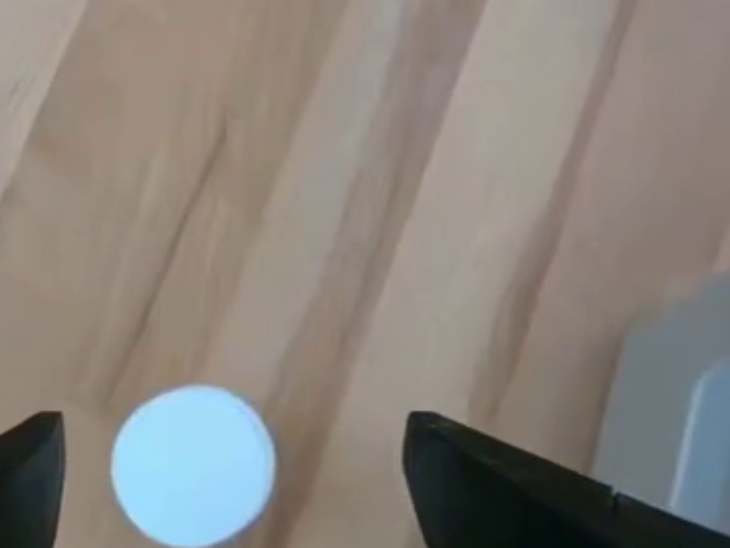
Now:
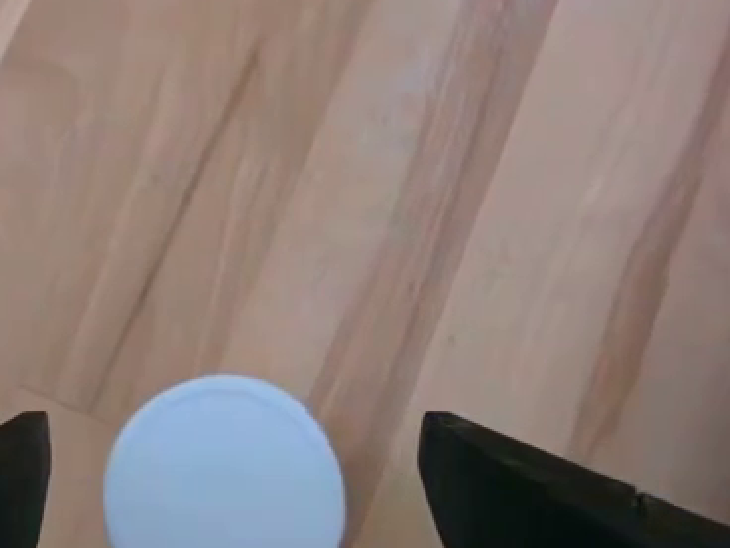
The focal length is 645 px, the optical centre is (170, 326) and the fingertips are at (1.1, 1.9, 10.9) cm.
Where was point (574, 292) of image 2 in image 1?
[467, 313]
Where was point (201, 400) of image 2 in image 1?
[176, 406]
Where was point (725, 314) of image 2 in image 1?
[579, 326]
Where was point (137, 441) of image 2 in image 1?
[133, 436]
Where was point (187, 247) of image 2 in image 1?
[175, 283]
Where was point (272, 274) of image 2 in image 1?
[239, 304]
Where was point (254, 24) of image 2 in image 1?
[222, 110]
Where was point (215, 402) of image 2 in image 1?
[186, 408]
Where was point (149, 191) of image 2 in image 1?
[145, 241]
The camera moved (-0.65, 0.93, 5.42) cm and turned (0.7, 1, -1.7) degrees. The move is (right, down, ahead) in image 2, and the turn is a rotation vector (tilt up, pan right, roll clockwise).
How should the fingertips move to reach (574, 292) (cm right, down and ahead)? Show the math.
Match in image 1: (467, 313)
Lens distortion: small
Without the rotation = (467, 313) rotated by (-0.7, -1, 1.7) degrees = (454, 330)
Parallax in x = 454 − 574 = -120 px
Pixels from centre = 454 − 170 = 284 px
Depth = (focal length × move right − pixels from centre × move ahead) ÷ parallax = (645 × (-0.65) − 284 × 5.42) ÷ (-120) = (-419.25 − 1539.28) ÷ (-120) = -1958.53 ÷ (-120) = 16.3 cm
Right of the camera = (x − centre x) × depth ÷ focal length = (574 − 170) × 16.3 ÷ 645 = 10.2 cm
Down from the camera = (y − centre y) × depth ÷ focal length = (292 − 326) × 16.3 ÷ 645 = -0.9 cm
Offset = (right, down, depth) − fingertips = (10.2, -0.9, 16.3) − (1.1, 1.9, 10.9) = (9.1, -2.8, 5.4) cm
Between the fingers? no
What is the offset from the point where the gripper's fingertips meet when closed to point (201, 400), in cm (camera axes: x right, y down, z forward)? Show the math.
Match in image 1: (176, 406)
Lens distortion: small
Without the rotation = (176, 406) rotated by (-0.7, -1, 1.7) degrees = (162, 414)
Parallax in x = 162 − 201 = -39 px
Pixels from centre = 162 − 170 = -8 px
Depth = (focal length × move right − pixels from centre × move ahead) ÷ parallax = (645 × (-0.65) − (-8) × 5.42) ÷ (-39) = (-419.25 − (-43.36)) ÷ (-39) = -375.89 ÷ (-39) = 9.6 cm
Right of the camera = (x − centre x) × depth ÷ focal length = (201 − 170) × 9.6 ÷ 645 = 0.5 cm
Down from the camera = (y − centre y) × depth ÷ focal length = (400 − 326) × 9.6 ÷ 645 = 1.1 cm
Offset = (right, down, depth) − fingertips = (0.5, 1.1, 9.6) − (1.1, 1.9, 10.9) = (-0.6, -0.8, -1.3) cm
Between the fingers? maybe
